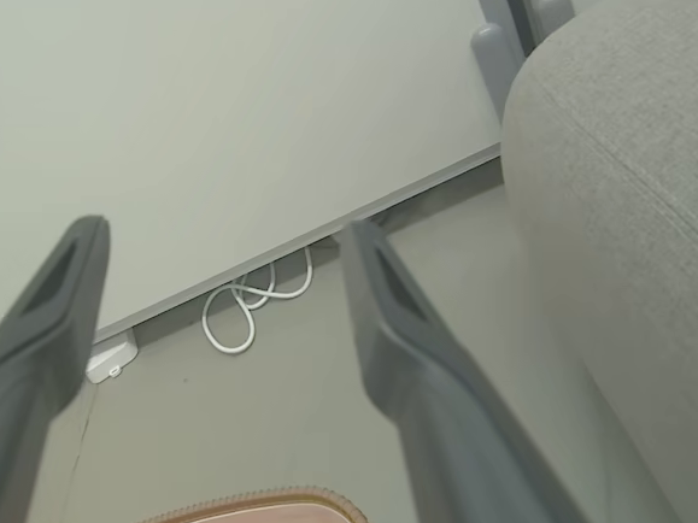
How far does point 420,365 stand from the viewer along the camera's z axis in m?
0.077

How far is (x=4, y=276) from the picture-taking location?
0.803 meters

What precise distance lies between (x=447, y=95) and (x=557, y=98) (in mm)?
383

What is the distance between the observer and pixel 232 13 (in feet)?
2.131

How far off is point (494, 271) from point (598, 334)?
0.389 meters

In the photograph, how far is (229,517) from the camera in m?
0.502

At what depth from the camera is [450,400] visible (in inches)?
2.89

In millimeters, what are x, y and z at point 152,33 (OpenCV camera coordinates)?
(-226, -267, 641)

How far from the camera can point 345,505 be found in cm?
45.4

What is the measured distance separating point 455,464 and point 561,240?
0.357 meters

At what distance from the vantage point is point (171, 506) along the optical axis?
71.0cm

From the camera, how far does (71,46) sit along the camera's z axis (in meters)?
0.631

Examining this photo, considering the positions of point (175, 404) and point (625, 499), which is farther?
point (175, 404)

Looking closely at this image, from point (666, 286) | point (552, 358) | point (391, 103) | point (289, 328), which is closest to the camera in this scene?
point (666, 286)

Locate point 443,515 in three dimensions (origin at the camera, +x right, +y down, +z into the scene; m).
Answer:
(0.010, 0.027, 0.069)

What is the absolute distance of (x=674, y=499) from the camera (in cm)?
38.2

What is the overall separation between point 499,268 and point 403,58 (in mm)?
286

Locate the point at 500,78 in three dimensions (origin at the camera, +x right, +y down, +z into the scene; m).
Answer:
(0.186, -0.229, 0.763)

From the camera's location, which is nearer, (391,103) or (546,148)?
(546,148)

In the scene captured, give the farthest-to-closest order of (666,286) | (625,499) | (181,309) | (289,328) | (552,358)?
(181,309) > (289,328) > (552,358) > (625,499) > (666,286)

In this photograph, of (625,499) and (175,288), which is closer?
(625,499)

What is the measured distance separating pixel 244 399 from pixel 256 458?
0.092 m

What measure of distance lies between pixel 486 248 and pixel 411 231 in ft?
0.388
